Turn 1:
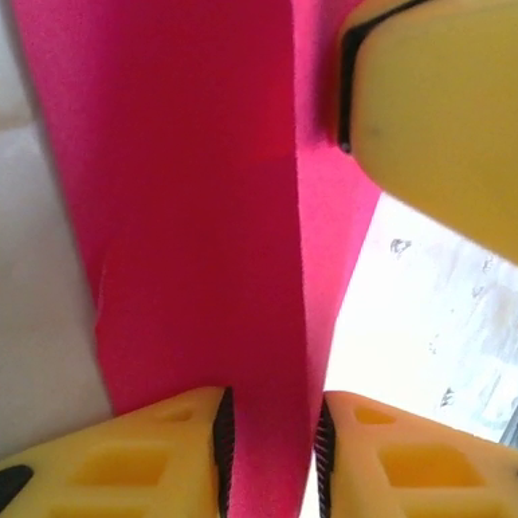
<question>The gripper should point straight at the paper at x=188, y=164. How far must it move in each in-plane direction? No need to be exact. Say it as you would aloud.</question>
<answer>left: one centimetre, then up: five centimetres</answer>
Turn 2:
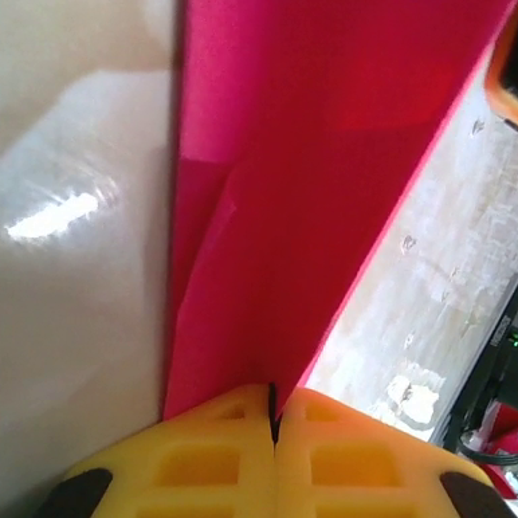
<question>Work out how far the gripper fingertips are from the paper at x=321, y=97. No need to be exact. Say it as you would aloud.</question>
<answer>six centimetres</answer>
